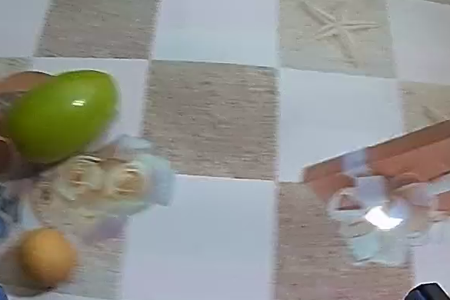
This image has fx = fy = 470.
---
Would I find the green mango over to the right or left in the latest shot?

left

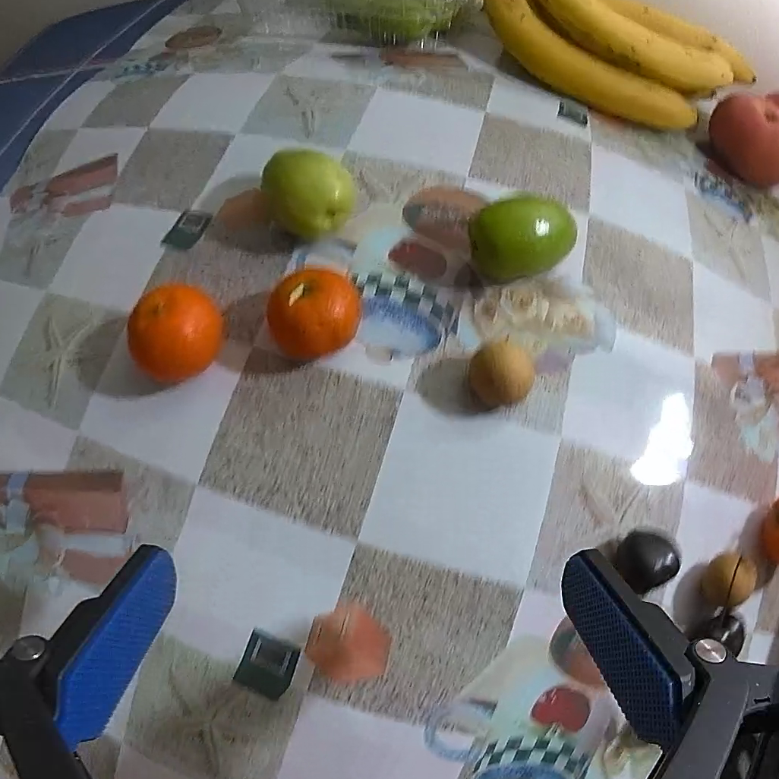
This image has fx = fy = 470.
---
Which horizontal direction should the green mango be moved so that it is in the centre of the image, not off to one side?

left

